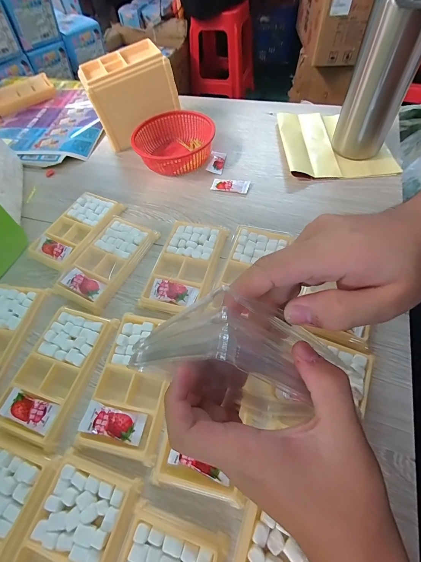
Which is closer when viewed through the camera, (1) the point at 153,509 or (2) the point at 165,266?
(1) the point at 153,509

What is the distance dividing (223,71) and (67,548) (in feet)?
8.105

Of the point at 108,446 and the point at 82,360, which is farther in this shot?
the point at 82,360

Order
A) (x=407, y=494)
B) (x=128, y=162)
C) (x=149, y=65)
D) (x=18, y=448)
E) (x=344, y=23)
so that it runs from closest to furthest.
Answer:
(x=407, y=494), (x=18, y=448), (x=149, y=65), (x=128, y=162), (x=344, y=23)

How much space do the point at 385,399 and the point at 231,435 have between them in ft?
0.601

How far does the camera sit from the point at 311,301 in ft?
0.489

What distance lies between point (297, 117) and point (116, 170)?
0.338m

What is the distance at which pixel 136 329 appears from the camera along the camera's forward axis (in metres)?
0.304

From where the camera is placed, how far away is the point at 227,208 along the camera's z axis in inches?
15.67

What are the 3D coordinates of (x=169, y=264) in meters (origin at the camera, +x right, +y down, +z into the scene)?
(-0.052, -0.021, 0.344)

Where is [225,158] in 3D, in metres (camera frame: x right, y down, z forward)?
(0.026, -0.204, 0.455)

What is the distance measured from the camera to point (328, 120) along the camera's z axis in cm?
49.0

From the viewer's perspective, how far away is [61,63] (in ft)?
2.967

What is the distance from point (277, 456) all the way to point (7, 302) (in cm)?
34.9

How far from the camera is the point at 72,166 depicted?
489mm

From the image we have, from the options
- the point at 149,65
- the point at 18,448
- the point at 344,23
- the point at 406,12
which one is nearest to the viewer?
the point at 18,448

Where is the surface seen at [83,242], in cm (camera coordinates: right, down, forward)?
(-17.5, -5.3, 37.5)

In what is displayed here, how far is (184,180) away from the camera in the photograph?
43.8cm

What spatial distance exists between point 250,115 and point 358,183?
0.264m

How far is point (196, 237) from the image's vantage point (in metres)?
0.361

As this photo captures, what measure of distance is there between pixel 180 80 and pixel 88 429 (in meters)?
1.990

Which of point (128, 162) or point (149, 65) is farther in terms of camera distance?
point (128, 162)

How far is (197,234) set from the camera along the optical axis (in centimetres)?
36.3
